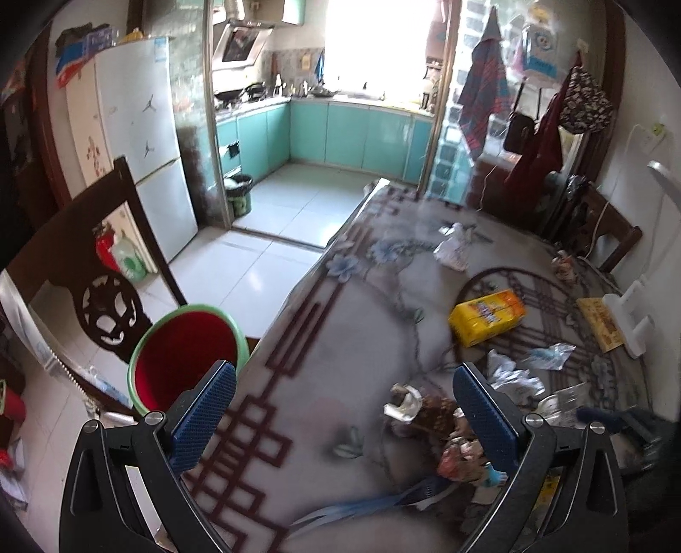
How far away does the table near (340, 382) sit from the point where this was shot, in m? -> 0.307 meters
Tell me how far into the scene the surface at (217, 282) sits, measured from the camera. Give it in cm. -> 142.0 centimeters
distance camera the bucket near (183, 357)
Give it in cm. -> 50.0 centimeters
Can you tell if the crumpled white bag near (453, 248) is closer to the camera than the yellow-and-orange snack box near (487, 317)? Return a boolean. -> false
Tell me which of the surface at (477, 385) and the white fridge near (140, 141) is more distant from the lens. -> the white fridge near (140, 141)
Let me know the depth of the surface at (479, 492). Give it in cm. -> 19.8 centimeters
